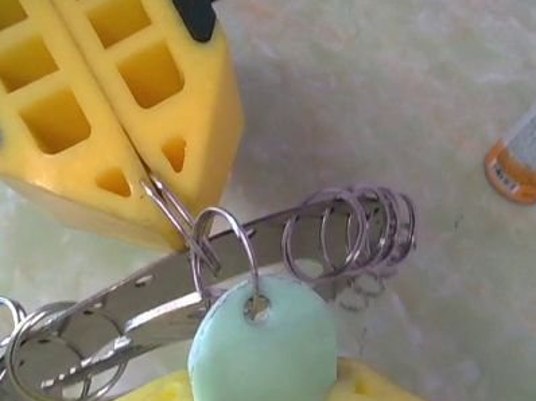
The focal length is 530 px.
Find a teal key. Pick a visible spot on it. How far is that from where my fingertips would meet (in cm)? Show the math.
Where the fingertips would meet: pixel (261, 397), depth: about 9.3 cm
Teal key: pixel (264, 351), depth: about 7.2 cm
Forward = object depth - fingertip depth = 7.2 - 9.3 = -2.1 cm
Right of the fingertips: about 0.0 cm
Down from the fingertips: about -1.5 cm
Straight-line distance = sqrt(forward^2 + right^2 + down^2) = sqrt((-2.1)^2 + 0.0^2 + (-1.5)^2) = 2.6 cm
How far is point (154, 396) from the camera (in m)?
0.08
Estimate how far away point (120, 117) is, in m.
0.10
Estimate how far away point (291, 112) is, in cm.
41.4
